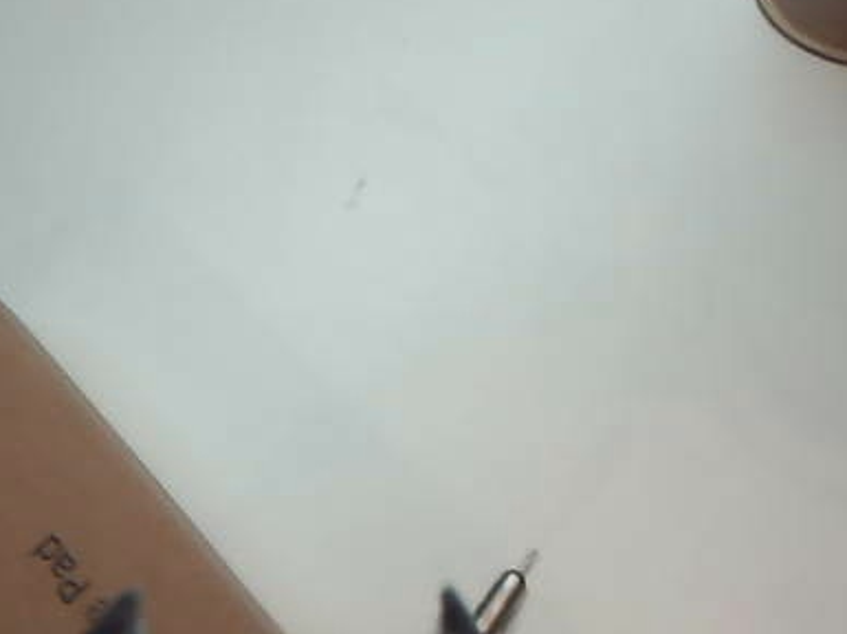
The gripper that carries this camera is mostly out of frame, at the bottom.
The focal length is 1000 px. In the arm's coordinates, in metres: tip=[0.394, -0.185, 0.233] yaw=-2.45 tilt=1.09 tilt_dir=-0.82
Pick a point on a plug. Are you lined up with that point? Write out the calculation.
Plug: at (504, 593)
Going straight down, the gripper lands: below the picture
Error right in the picture: about 0.021 m
Error up in the picture: about 0.047 m
Picture right, in the arm's axes = (cos(yaw), sin(yaw)) = (cos(-2.45), sin(-2.45)) = (-0.770, -0.638)
Picture up, in the arm's axes = (-sin(yaw), cos(yaw)) = (0.638, -0.770)
Move = error right * picture right + error up * picture up = 0.021 * (-0.770, -0.638) + 0.047 * (0.638, -0.770) = (0.014, -0.050) m
Target = tip + move = (0.394, -0.185) + (0.014, -0.050) = (0.408, -0.235) m
Length of the move = sqrt(0.014^2 + (-0.050)^2) = 0.052 m
Lined up (within 0.02 m)? 0.052 >= 0.02, so no
